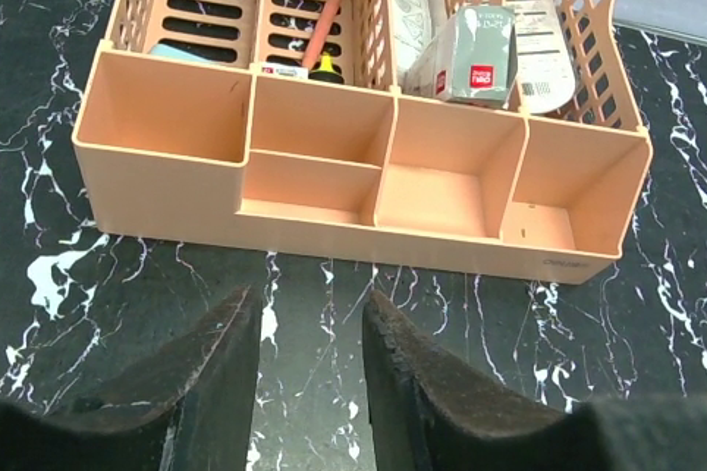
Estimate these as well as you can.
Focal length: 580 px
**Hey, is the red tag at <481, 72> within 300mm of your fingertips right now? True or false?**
true

